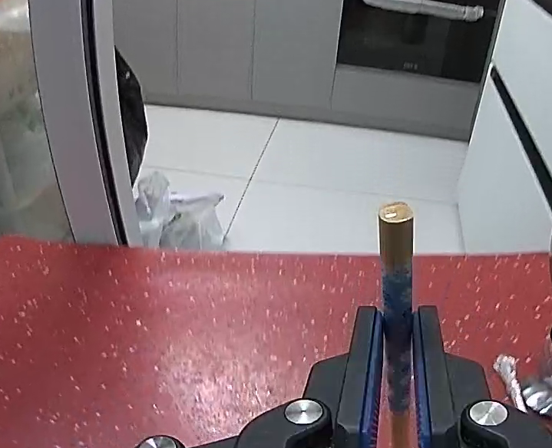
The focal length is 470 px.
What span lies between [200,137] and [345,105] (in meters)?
0.60

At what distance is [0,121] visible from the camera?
0.61m

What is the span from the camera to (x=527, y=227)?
81.9 cm

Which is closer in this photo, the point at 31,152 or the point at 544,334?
the point at 544,334

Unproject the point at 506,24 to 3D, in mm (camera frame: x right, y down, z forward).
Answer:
(598, -545, 1085)

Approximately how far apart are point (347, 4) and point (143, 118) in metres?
1.05

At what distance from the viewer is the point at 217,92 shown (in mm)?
1985

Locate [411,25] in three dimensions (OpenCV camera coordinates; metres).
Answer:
(0.487, -0.753, 1.627)

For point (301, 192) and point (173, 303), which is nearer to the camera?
point (173, 303)

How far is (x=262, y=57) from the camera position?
184.5 centimetres

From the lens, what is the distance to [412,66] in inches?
67.78

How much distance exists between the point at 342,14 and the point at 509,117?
920 millimetres

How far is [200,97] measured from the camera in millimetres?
2016

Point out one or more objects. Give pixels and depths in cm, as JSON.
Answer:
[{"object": "red table", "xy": [125, 365], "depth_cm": 42.1}, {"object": "chopstick", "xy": [395, 288], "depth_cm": 10.9}]

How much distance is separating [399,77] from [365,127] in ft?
0.89

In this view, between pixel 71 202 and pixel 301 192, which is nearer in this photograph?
pixel 71 202

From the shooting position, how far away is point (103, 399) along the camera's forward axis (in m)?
0.39

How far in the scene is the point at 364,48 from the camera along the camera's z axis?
1724mm
